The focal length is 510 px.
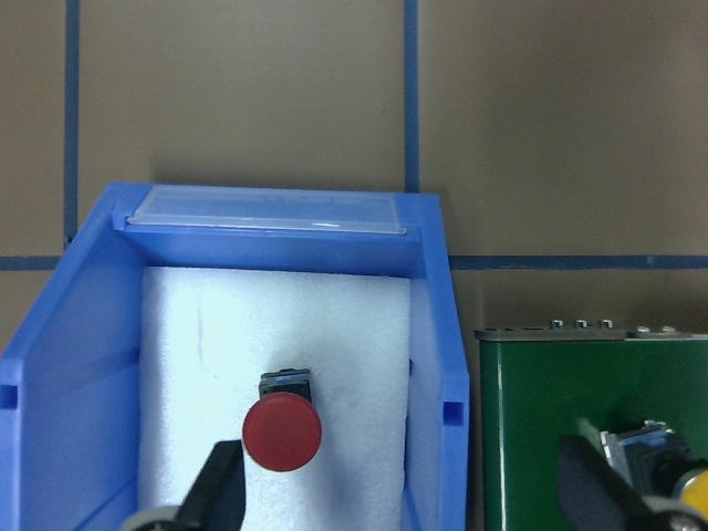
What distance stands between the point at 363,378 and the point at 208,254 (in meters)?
0.12

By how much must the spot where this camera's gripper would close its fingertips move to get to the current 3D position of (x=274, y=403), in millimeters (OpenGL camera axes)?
(-52, -8, -86)

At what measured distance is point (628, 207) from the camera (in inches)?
14.18

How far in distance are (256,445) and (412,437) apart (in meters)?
0.10

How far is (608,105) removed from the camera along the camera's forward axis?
36.1 cm

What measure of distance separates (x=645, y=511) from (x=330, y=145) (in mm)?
297

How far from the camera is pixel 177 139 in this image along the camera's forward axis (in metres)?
0.36

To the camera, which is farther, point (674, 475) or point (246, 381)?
point (246, 381)

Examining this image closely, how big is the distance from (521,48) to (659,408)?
0.25 m

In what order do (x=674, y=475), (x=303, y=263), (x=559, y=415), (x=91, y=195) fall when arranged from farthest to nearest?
(x=91, y=195) > (x=303, y=263) > (x=559, y=415) > (x=674, y=475)

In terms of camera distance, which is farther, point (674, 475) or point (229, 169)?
point (229, 169)

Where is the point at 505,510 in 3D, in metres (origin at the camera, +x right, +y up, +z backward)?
(0.083, -0.136, -0.286)

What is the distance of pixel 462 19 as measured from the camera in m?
0.36

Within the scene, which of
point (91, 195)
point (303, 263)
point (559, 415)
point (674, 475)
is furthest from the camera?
point (91, 195)

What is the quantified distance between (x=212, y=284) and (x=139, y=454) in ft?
0.38

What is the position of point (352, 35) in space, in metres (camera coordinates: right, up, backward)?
(-0.003, 0.163, -0.361)

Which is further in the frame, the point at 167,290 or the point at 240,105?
the point at 240,105

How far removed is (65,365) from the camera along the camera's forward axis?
0.25 metres

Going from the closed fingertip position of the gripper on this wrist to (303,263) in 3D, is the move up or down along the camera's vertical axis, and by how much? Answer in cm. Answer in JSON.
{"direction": "up", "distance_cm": 6.0}

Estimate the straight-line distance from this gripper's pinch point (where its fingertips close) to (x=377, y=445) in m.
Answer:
0.17

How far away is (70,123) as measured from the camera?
358 mm

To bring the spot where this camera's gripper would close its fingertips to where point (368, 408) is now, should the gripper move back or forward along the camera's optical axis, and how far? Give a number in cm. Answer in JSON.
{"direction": "forward", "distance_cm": 16.2}

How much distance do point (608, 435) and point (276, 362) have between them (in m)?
0.20

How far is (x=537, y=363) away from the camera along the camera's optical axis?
0.29 meters

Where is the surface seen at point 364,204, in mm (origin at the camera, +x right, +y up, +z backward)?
(4, 38, -304)

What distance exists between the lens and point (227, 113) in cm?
35.9

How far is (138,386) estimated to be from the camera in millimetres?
327
